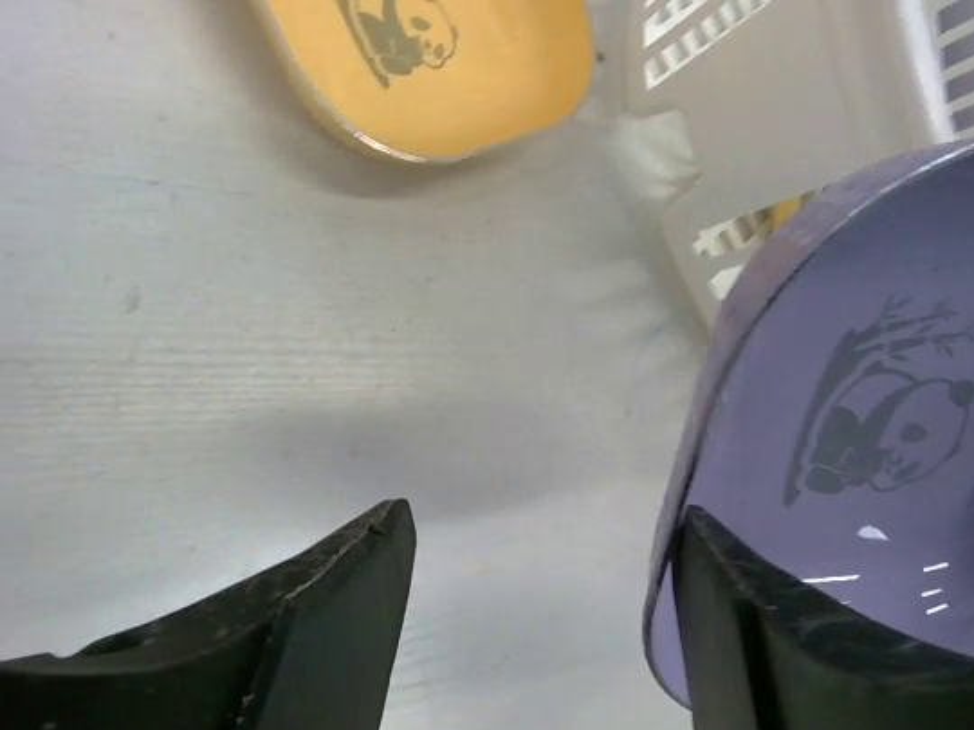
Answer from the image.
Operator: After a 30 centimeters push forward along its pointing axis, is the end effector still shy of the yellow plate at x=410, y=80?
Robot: No
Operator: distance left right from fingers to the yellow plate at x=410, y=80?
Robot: 5.9 centimeters to the left or so.
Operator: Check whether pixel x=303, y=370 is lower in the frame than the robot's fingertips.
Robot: No.
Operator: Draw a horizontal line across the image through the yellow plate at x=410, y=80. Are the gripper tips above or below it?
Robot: The gripper tips appear below the yellow plate at x=410, y=80 in the image.
